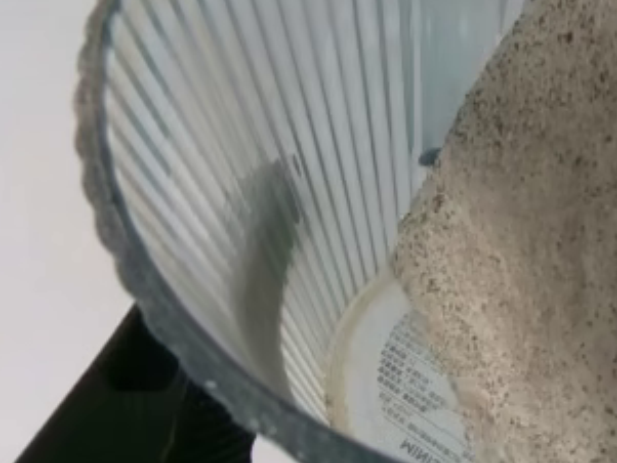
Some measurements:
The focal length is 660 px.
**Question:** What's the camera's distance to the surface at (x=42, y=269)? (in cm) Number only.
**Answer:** 41.7

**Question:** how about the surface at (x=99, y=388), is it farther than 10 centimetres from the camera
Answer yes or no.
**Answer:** No

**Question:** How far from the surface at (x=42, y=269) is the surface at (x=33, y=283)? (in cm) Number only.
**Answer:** 1.0

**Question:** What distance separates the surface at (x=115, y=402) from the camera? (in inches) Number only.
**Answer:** 3.2

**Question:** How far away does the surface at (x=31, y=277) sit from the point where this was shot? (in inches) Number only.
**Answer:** 16.5

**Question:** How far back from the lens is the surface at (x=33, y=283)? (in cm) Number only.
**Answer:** 41.9

